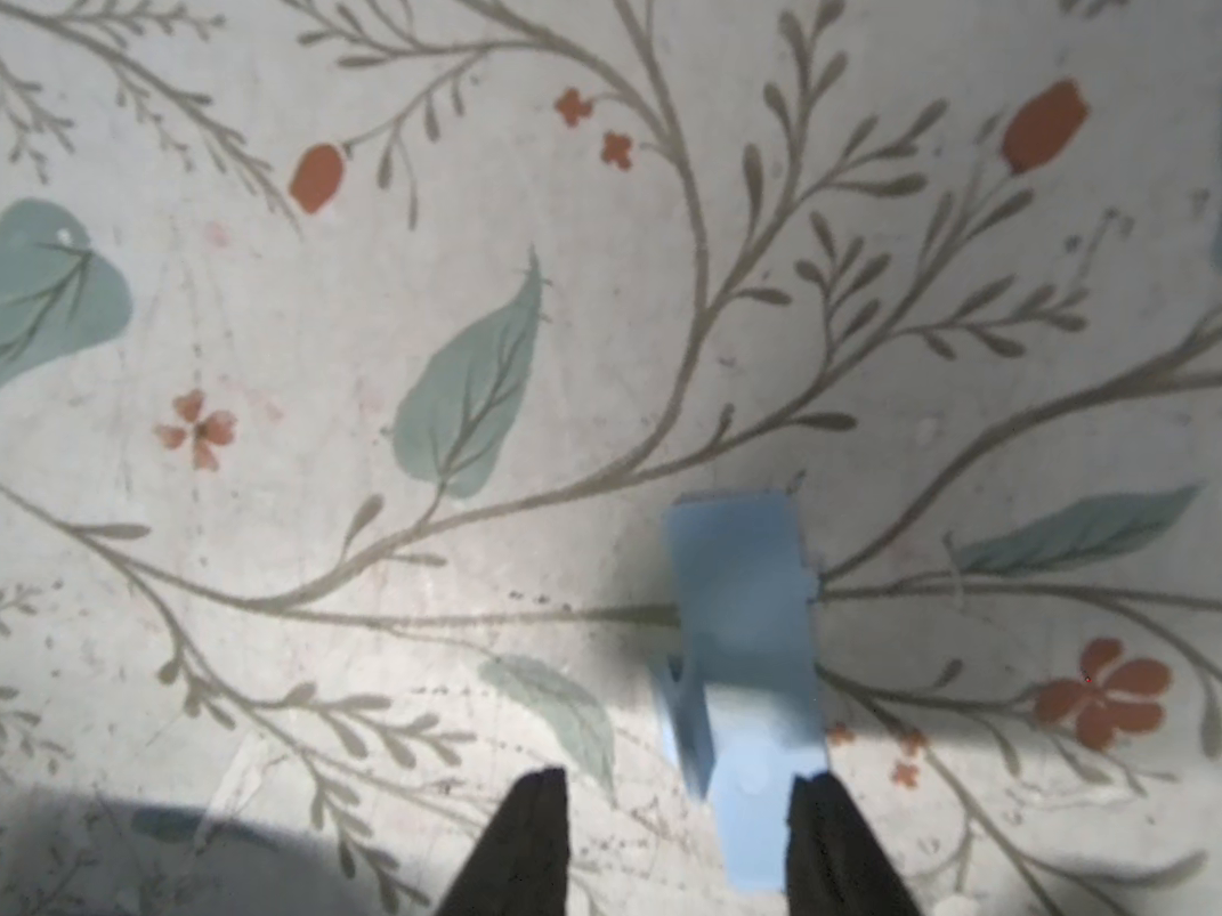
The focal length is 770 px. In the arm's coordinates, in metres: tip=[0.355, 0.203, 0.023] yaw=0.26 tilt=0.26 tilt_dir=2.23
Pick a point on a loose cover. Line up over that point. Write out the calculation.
Loose cover: pixel (743, 608)
Spot straight below the gripper: (700, 725)
Gap right in the picture ≈ 0.006 m
Gap up in the picture ≈ 0.018 m
Picture right, in the arm's axes = (cos(yaw), sin(yaw)) = (cos(0.26), sin(0.26)) = (0.966, 0.257)
Picture up, in the arm's axes = (-sin(yaw), cos(yaw)) = (-0.257, 0.966)
Move = gap right × picture right + gap up × picture up = 0.006 × (0.966, 0.257) + 0.018 × (-0.257, 0.966) = (0.001, 0.019) m
New position = tip + move = (0.355, 0.203) + (0.001, 0.019) = (0.356, 0.222) m
Length of the move = √(0.001² + 0.019²) = 0.019 m
Lined up already (within 0.02 m)? 0.019 < 0.02, so yes
